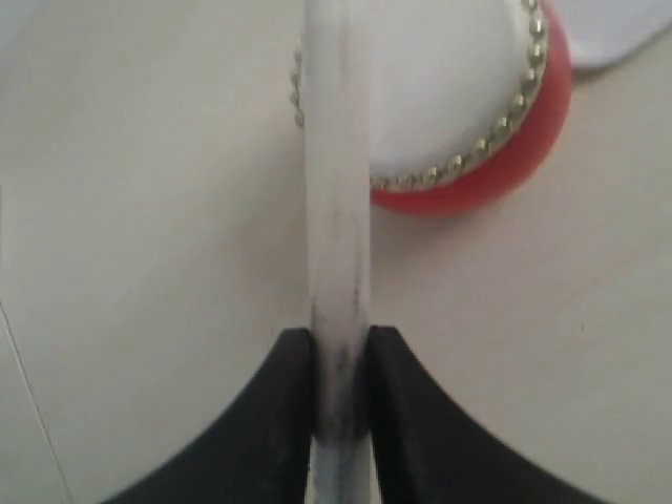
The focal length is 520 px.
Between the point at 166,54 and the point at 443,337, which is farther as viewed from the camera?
the point at 166,54

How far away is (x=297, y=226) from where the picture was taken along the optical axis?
37.7 cm

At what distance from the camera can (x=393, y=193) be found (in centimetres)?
24.9

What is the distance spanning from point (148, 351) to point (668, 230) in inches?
14.89

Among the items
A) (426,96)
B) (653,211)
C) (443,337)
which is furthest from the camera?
(443,337)

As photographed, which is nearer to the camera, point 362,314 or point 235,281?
point 362,314

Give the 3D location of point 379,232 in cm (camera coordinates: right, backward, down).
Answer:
(3.1, -34.8, 0.3)

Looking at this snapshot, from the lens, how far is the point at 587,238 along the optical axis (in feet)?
0.959

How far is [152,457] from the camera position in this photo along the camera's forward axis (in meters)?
0.421

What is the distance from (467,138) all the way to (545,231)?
11.2cm

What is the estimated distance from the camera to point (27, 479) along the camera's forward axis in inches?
19.23

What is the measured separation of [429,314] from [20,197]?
1.419 feet

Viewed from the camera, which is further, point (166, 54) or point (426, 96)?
point (166, 54)

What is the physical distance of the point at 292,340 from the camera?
10.8 cm

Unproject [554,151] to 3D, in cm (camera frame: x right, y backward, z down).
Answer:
(12.9, -30.5, -4.5)

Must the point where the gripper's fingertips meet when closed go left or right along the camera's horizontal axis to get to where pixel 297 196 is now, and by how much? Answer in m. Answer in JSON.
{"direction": "left", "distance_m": 0.029}

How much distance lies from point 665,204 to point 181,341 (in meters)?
0.345

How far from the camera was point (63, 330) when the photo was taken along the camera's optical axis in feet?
1.571

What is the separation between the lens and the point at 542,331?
298 millimetres

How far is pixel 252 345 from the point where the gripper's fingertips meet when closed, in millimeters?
278

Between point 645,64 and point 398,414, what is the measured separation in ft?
0.947

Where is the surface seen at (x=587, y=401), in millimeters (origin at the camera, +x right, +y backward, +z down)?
(138, -285, 94)

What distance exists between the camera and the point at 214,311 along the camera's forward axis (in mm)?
404

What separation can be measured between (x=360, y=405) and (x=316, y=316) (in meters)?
0.021

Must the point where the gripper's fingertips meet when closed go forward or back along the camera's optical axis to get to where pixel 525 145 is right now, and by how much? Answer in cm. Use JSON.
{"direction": "forward", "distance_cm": 11.4}

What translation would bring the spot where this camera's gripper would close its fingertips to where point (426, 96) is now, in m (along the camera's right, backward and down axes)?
(0.039, -0.110, -0.091)

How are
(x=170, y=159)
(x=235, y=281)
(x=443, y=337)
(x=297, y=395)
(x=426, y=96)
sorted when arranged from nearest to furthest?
(x=297, y=395) → (x=426, y=96) → (x=443, y=337) → (x=235, y=281) → (x=170, y=159)
